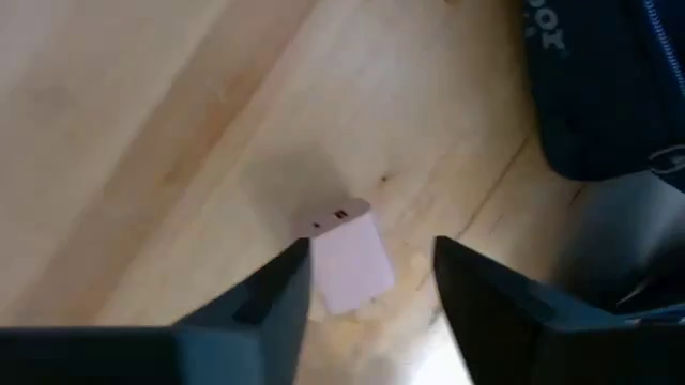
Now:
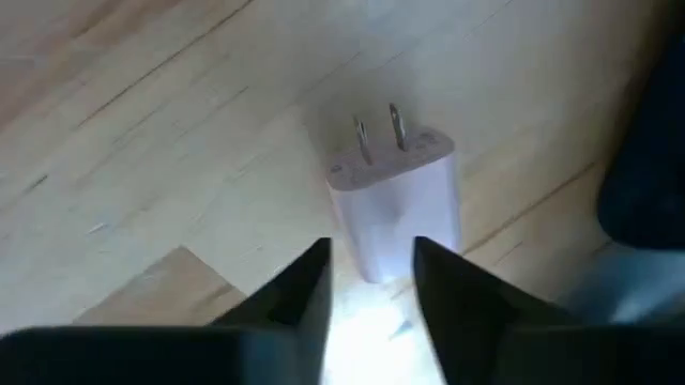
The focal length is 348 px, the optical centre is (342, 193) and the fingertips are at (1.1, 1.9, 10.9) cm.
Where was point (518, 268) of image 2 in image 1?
[510, 238]
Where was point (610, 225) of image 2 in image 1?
[567, 170]
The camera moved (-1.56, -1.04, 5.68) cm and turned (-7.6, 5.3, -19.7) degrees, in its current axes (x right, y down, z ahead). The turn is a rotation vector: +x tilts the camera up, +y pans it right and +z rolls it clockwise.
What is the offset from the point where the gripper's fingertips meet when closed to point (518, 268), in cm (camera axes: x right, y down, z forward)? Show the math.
In image 1: (510, 238)
Lens distortion: small
Without the rotation = (510, 238) rotated by (7.6, -5.3, 19.7) degrees = (454, 237)
Shift in x = 454 - 518 = -64 px
Pixels from centre = 454 - 342 = 112 px
Depth = (focal length · move right - pixels from centre · move ahead) / shift = (348 · (-1.56) - 112 · 5.68) / (-64) = (-542.88 - 636.16) / (-64) = -1179.04 / (-64) = 18.4 cm
Right of the camera = (x - centre x) · depth / focal length = (518 - 342) · 18.4 / 348 = 9.3 cm
Down from the camera = (y - centre y) · depth / focal length = (268 - 193) · 18.4 / 348 = 4.0 cm
Offset = (right, down, depth) - fingertips = (9.3, 4.0, 18.4) - (1.1, 1.9, 10.9) = (8.2, 2.1, 7.5) cm
Between the fingers? no
